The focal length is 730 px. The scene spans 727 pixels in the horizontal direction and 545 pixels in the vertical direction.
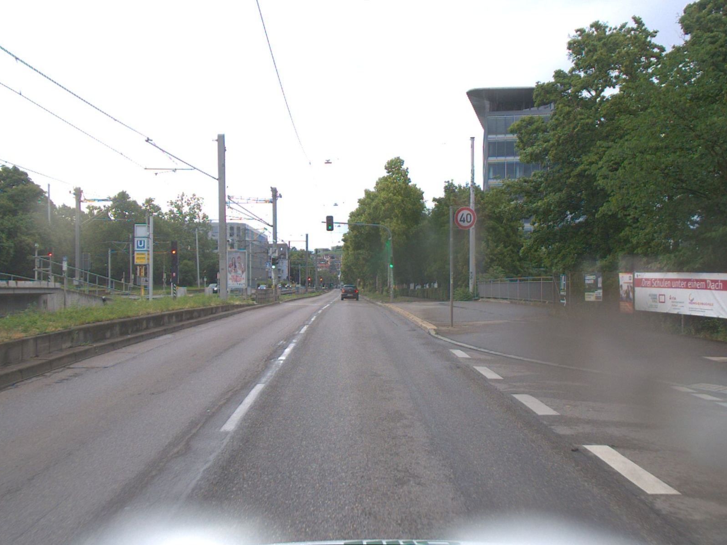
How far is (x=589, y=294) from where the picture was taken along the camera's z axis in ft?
77.5

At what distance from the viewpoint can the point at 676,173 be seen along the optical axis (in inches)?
668

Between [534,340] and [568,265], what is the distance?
8.66 m

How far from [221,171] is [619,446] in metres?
27.9

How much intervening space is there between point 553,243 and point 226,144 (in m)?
15.1

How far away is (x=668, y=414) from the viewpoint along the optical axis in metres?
8.52

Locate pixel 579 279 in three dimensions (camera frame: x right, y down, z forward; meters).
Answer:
(7.42, 0.22, 25.22)

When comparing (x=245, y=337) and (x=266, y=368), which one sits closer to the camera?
(x=266, y=368)

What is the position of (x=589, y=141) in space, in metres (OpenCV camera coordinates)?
(7.70, -4.25, 24.96)

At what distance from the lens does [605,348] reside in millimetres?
15627

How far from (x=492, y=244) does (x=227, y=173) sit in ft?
84.4

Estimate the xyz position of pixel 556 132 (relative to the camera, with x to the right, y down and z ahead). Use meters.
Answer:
(6.37, -4.41, 24.18)

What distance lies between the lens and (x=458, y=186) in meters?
60.6

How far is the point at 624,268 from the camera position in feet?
77.4

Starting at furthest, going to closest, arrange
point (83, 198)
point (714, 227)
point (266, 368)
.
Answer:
point (83, 198) → point (714, 227) → point (266, 368)

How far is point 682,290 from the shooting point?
18.7m

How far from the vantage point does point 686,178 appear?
1721 centimetres

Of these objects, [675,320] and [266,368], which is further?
[675,320]

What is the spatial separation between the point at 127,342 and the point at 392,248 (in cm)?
3965

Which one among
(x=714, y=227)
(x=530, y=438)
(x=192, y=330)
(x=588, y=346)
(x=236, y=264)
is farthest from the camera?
(x=236, y=264)

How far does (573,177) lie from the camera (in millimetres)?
23771

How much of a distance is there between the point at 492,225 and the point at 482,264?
2.95 meters

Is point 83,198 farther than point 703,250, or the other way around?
point 83,198
